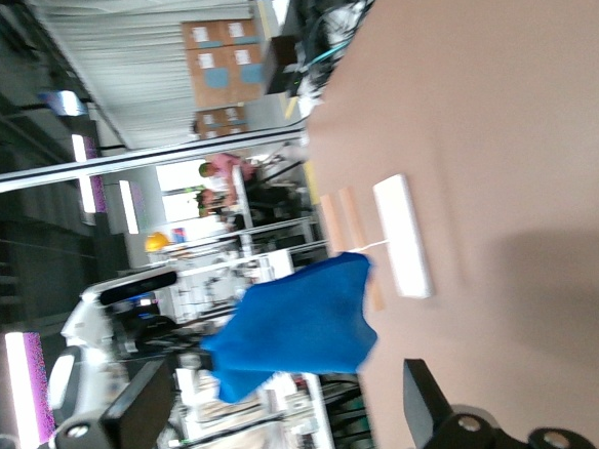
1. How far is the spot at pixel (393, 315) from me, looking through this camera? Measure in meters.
0.966 metres.
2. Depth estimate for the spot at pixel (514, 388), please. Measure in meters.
0.570 metres.
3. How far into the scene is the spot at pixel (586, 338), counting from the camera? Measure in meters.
0.433 metres.
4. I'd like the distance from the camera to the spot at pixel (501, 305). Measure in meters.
0.566 metres.
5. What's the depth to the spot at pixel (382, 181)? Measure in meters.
0.865 metres.
